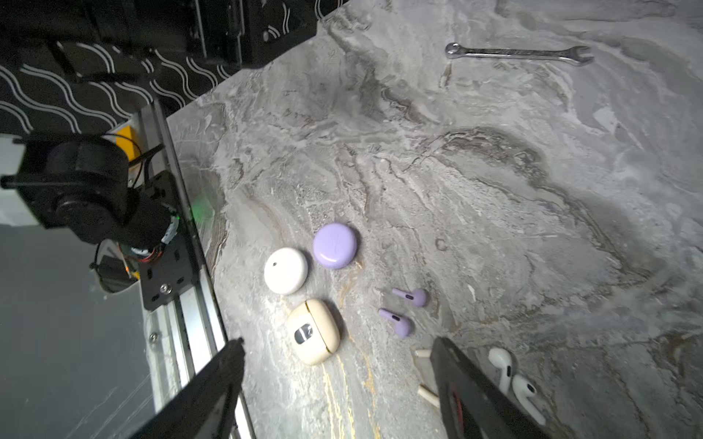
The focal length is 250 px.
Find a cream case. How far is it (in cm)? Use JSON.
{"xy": [314, 330], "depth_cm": 23.3}
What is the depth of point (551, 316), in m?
0.22
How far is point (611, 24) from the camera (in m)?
0.33
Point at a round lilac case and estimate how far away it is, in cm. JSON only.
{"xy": [334, 246], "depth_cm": 26.7}
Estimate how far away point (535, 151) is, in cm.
28.1
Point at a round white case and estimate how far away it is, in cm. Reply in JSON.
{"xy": [286, 270], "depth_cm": 26.8}
